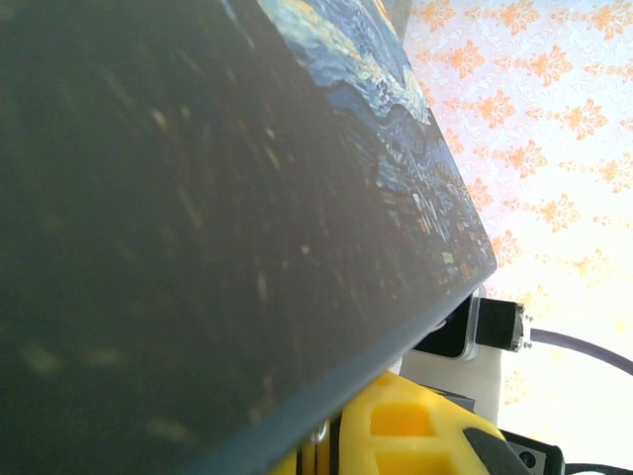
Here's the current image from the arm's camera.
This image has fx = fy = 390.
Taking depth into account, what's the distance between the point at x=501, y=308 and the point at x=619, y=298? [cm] 51.8
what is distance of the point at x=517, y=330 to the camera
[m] 0.186
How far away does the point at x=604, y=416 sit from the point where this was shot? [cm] 57.1
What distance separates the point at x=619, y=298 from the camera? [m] 0.559
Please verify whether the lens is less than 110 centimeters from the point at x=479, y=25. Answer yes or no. Yes.
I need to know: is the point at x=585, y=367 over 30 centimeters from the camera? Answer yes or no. Yes.
